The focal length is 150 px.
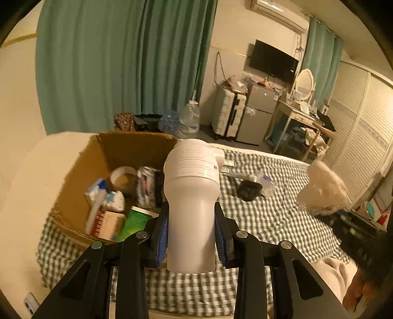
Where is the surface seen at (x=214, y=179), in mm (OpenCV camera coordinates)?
(18, 8, 110)

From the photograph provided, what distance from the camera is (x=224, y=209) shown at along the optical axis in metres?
0.40

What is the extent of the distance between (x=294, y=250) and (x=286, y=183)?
1.793ft

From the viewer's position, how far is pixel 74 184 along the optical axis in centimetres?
24.3

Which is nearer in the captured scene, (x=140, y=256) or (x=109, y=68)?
(x=140, y=256)

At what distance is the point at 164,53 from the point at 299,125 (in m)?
1.97

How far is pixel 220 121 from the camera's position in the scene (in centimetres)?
168.9

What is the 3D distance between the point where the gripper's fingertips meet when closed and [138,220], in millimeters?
179

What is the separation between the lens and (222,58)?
1.52 metres

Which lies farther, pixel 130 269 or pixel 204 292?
pixel 204 292

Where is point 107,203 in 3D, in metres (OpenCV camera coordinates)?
(-0.196, 0.085, 0.312)

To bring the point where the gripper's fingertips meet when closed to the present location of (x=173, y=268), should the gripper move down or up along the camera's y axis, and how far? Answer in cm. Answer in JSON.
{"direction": "down", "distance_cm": 3.4}

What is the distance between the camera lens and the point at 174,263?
87 mm

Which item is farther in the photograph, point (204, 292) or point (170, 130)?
point (170, 130)

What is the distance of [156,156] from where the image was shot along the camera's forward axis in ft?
1.29

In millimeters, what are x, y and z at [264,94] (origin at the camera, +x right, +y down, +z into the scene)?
(857, -855, 1457)

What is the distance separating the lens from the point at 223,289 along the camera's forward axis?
242 mm

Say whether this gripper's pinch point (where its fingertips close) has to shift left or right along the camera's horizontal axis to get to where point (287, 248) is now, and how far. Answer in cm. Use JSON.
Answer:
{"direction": "right", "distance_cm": 5.3}

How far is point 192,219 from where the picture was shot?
9.5 cm

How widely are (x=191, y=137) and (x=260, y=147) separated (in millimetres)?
966

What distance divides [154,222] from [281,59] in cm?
228.7

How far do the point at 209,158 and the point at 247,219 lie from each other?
0.34 metres

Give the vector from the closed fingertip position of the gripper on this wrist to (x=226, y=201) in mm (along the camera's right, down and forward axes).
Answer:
(104, 64, 290)

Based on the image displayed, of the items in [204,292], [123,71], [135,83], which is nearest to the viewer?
[204,292]

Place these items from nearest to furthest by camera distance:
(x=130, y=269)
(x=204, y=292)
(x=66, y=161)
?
(x=130, y=269) → (x=204, y=292) → (x=66, y=161)

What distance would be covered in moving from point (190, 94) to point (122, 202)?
6.204ft

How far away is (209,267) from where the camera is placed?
0.09 metres
